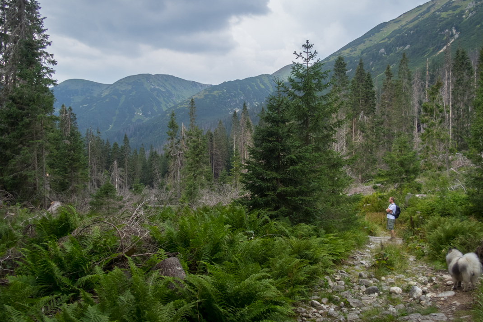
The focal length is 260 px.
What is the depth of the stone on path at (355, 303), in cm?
502.3
